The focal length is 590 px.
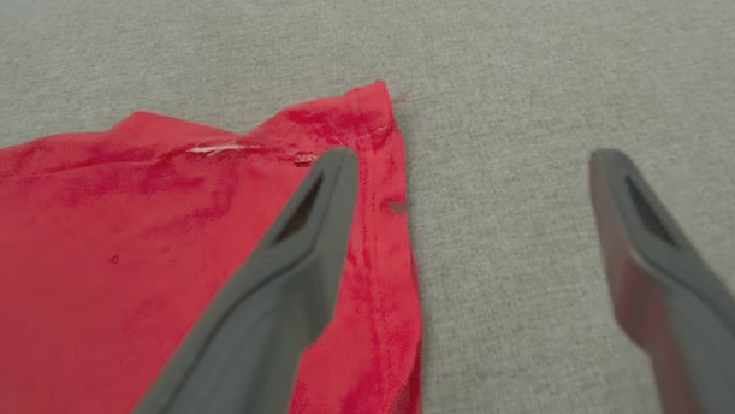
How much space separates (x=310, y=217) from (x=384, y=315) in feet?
0.385

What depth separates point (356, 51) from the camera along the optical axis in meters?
0.303

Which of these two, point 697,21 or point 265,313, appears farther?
point 697,21

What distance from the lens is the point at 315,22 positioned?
12.84 inches

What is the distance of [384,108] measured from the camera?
251 millimetres

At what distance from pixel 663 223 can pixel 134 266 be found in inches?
8.03

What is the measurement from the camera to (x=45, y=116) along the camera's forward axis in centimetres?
31.3

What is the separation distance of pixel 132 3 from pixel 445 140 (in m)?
0.237

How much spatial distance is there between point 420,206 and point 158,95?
0.152 m

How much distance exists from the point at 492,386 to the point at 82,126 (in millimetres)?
227

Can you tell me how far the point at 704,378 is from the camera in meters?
0.066

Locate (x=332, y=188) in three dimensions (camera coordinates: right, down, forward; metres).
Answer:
(-0.005, -0.003, 0.099)

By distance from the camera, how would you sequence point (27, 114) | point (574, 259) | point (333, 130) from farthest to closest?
1. point (27, 114)
2. point (333, 130)
3. point (574, 259)

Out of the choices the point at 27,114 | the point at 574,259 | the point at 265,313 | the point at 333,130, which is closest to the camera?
the point at 265,313

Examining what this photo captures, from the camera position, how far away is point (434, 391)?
0.651 feet

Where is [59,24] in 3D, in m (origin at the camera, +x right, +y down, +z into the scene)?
(-0.184, -0.111, 0.375)

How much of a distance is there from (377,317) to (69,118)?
7.71 inches

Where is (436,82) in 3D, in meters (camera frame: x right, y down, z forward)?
(0.033, -0.060, 0.278)

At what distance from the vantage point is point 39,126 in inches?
12.17

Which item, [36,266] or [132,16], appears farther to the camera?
[132,16]

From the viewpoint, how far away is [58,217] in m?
0.261

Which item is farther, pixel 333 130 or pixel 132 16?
pixel 132 16

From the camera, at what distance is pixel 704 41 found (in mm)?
266
